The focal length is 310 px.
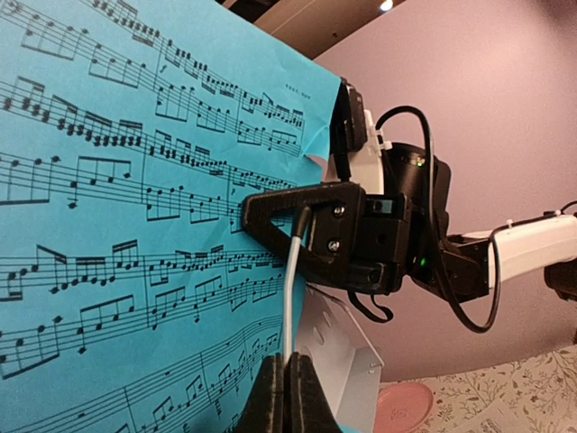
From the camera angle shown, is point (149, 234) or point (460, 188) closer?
point (149, 234)

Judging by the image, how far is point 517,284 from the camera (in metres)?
0.592

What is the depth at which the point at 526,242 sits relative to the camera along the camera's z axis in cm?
26.3

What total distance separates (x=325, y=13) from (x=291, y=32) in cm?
35.0

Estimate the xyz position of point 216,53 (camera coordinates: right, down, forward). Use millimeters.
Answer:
(-30, -68, 118)

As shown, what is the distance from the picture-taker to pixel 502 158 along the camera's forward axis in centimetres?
55.5

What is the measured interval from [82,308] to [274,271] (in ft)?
0.358

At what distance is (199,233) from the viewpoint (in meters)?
0.122

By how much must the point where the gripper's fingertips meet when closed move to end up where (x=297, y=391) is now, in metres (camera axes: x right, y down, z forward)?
(0.003, -0.005, -0.023)

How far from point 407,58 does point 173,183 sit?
0.689 metres

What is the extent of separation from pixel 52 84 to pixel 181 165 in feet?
0.187

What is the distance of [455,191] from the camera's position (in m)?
0.635

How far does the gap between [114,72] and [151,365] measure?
10.6 cm

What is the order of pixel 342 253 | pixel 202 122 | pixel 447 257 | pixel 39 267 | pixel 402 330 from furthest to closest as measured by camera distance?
pixel 402 330, pixel 447 257, pixel 342 253, pixel 202 122, pixel 39 267

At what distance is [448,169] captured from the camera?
26.5cm

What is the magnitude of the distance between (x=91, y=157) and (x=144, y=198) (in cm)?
2.4

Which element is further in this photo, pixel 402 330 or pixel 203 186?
pixel 402 330

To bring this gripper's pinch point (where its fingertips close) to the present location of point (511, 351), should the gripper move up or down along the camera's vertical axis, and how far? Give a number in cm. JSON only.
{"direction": "down", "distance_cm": 32.6}

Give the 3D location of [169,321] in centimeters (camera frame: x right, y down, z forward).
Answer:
(-4.5, 4.3, 10.9)

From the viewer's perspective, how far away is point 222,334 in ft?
0.448

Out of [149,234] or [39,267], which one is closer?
[39,267]

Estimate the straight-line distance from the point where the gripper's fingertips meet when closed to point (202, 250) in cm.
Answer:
5.9

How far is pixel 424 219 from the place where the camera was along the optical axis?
0.252 meters

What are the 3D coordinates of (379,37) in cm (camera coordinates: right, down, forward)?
(22.2, -41.6, 62.9)

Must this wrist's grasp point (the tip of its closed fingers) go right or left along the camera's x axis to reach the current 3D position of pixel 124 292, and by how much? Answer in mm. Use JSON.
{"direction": "left", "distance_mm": 55}

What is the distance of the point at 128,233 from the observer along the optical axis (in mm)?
93

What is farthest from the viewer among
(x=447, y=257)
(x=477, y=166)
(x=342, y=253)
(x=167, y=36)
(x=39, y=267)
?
(x=477, y=166)
